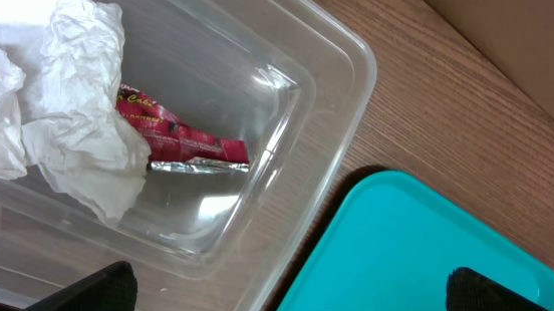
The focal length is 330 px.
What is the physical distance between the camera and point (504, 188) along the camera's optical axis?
0.33 metres

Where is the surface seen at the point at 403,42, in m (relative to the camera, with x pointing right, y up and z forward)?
(0.114, 0.101, 0.289)

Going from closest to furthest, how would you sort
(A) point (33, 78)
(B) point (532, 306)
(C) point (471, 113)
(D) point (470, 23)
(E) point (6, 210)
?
(B) point (532, 306) < (A) point (33, 78) < (E) point (6, 210) < (D) point (470, 23) < (C) point (471, 113)

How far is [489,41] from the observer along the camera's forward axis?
0.29 metres

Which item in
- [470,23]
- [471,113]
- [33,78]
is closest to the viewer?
[33,78]

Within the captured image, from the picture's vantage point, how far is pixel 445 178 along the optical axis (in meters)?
0.31

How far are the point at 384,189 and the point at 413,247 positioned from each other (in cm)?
7.0

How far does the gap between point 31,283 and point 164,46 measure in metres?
0.20

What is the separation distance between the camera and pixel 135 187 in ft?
0.72

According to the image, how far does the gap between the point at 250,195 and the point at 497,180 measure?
26.0 cm

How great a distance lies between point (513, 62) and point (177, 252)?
34.4cm

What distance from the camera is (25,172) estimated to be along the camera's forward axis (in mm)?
208

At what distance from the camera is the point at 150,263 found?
256mm

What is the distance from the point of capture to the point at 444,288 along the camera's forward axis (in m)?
0.32

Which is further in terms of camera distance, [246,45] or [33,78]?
[246,45]

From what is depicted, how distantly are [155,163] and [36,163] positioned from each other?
70 millimetres

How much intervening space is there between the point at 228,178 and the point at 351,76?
12.6 cm

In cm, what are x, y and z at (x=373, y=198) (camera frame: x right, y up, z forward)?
(8.9, -3.9, 29.5)

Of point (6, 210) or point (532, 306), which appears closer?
point (532, 306)

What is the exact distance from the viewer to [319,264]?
0.29 metres

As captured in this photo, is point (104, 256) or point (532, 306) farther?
point (104, 256)

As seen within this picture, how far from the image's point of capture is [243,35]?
25.5cm

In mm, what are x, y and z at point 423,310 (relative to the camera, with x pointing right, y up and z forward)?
(149, -159, 320)
